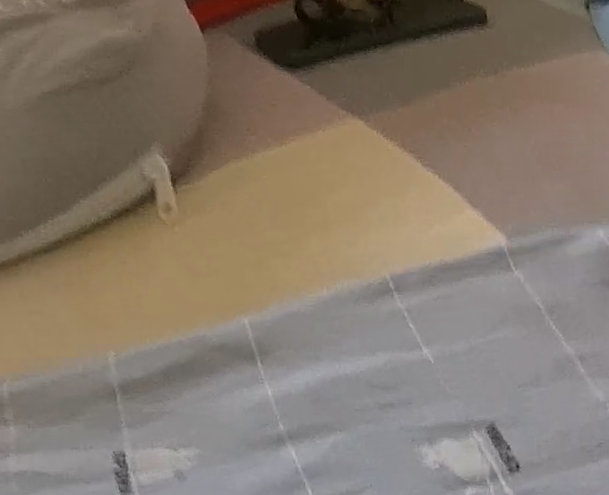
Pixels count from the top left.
Q: Check which of the spot at (38, 451) and the spot at (143, 280) is farther from the camera.
A: spot at (143, 280)
Q: Of the spot at (456, 41) and the spot at (513, 294), which is a longer way from the camera?
A: spot at (456, 41)
Q: How much distance separates the camera from the spot at (5, 445) in cm?
A: 21.1
Q: How far away does the spot at (211, 132) sit from the point where this was shot in cm?
A: 36.8
